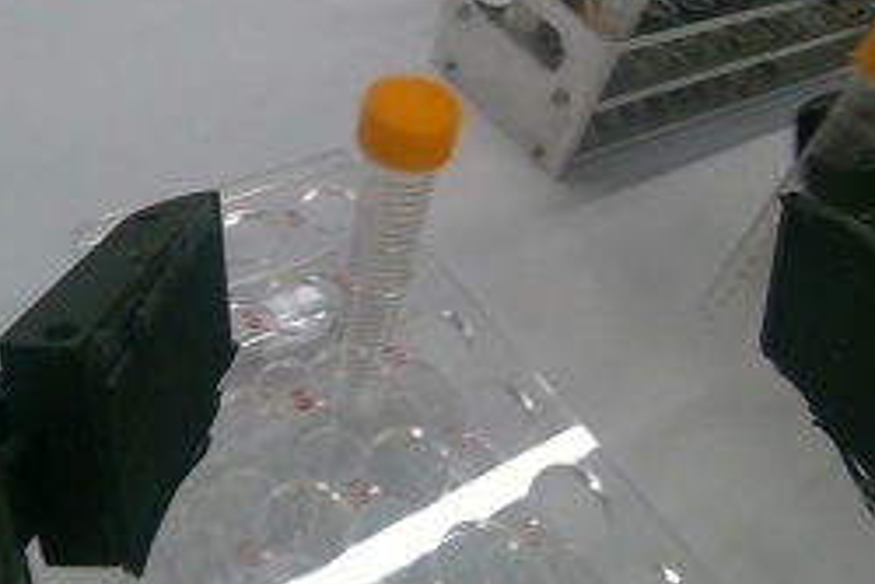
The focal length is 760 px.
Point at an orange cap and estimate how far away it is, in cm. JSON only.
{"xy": [411, 113], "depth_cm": 15.5}
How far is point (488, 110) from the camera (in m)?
0.37
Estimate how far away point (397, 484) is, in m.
0.15
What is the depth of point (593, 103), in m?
0.31
